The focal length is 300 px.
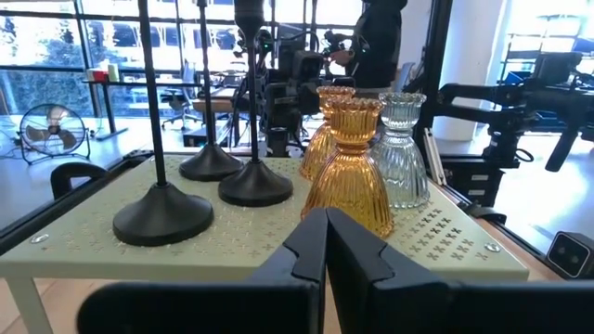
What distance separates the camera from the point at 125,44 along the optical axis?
12.152ft

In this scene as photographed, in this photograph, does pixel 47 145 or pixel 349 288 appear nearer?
pixel 349 288

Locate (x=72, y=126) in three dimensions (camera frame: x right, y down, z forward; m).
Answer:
(-2.775, -0.531, 3.647)

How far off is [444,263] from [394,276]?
15.4 cm

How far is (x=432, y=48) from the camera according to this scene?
28.30 inches

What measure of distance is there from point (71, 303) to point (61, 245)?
184mm

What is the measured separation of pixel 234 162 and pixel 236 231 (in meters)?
0.124

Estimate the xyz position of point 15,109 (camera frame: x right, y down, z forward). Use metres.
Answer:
(-3.546, -0.762, 3.717)

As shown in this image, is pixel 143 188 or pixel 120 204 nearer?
pixel 120 204

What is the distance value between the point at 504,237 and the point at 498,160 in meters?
0.439

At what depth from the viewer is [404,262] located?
0.066 m

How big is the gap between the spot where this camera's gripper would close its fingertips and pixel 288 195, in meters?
0.158

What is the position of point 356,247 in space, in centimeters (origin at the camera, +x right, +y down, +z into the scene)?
(1.4, 1.9, 7.4)

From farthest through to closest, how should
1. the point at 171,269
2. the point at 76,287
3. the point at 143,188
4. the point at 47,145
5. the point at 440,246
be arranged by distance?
the point at 47,145 → the point at 76,287 → the point at 143,188 → the point at 440,246 → the point at 171,269

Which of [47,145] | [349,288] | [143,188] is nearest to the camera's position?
[349,288]

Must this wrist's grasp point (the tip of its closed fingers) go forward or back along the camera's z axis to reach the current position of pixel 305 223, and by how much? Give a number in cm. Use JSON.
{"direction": "back", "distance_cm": 1.9}

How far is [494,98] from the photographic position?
0.818 metres

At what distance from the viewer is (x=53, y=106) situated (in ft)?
11.891

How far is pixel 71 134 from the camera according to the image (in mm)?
3538

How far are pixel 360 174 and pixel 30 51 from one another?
4873 millimetres

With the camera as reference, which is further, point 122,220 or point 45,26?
point 45,26

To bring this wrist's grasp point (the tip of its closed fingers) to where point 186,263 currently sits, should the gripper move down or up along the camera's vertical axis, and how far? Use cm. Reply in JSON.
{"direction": "down", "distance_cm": 3.7}

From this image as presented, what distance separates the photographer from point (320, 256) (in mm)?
69

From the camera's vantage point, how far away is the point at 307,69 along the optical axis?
58.8 centimetres

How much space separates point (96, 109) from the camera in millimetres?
3909

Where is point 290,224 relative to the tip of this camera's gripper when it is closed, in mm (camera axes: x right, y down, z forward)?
(-17, 22, 115)

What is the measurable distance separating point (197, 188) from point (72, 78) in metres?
4.540
